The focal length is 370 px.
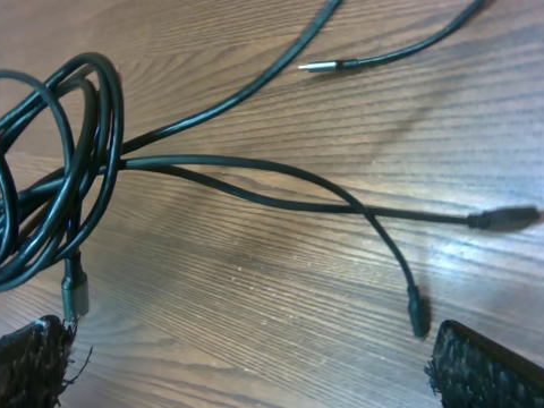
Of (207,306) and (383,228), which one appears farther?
(207,306)

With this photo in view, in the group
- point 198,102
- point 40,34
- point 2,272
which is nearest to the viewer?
point 2,272

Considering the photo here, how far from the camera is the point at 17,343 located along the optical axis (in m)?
0.073

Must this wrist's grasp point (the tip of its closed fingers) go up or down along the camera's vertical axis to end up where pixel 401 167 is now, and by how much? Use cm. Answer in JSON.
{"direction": "up", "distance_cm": 6.0}

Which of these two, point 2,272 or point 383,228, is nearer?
point 2,272

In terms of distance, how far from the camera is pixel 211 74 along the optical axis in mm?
362

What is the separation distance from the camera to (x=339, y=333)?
261 millimetres

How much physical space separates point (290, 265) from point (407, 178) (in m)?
0.107

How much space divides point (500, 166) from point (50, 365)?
0.798 ft

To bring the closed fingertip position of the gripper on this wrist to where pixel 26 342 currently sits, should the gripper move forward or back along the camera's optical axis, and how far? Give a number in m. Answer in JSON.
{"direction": "back", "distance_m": 0.021}

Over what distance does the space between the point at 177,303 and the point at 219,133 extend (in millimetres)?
165

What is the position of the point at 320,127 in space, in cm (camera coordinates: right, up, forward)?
(3.8, 6.0, 29.1)

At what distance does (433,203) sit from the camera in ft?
0.790

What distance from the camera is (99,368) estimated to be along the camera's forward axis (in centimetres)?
39.2

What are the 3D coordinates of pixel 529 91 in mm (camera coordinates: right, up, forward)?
(153, 67, 222)

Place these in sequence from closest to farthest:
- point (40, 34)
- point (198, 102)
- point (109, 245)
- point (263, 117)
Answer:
point (263, 117) < point (198, 102) < point (109, 245) < point (40, 34)

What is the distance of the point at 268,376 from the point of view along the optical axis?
0.285 m

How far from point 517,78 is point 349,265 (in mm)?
156

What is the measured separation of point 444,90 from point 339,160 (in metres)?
0.083

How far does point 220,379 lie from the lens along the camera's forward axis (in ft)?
1.012

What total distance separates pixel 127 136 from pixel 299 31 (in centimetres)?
23.0

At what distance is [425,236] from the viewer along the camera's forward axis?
9.48 inches

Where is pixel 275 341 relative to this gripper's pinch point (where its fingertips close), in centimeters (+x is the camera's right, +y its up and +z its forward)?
(0.7, -7.3, 19.1)

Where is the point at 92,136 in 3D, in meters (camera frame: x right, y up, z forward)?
(-0.071, 0.027, 0.142)

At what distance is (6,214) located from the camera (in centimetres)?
13.3

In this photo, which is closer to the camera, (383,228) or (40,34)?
(383,228)

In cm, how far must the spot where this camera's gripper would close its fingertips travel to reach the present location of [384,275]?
17.5
